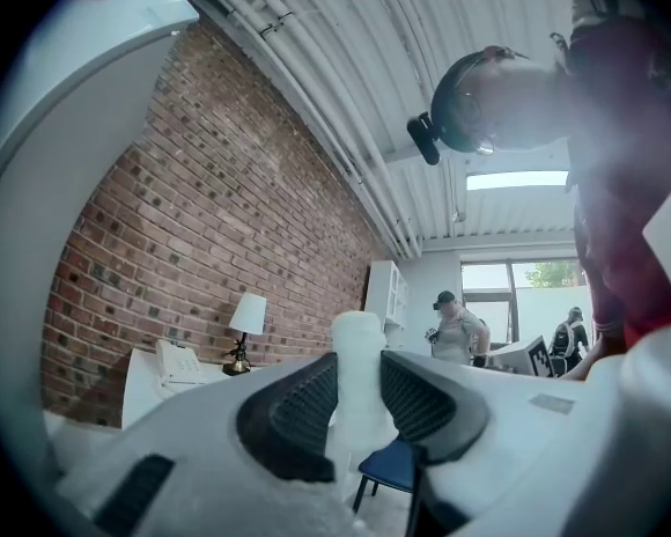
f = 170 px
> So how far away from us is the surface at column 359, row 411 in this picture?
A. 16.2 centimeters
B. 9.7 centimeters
B
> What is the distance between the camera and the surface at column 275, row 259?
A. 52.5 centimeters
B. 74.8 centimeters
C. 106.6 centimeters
C
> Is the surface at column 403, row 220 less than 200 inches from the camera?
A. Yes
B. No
A
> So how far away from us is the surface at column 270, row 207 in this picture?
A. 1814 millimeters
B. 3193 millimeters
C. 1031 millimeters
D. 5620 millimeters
C
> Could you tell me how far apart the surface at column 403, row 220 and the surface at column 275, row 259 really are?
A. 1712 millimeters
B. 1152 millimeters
A
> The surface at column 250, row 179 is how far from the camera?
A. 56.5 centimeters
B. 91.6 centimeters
B
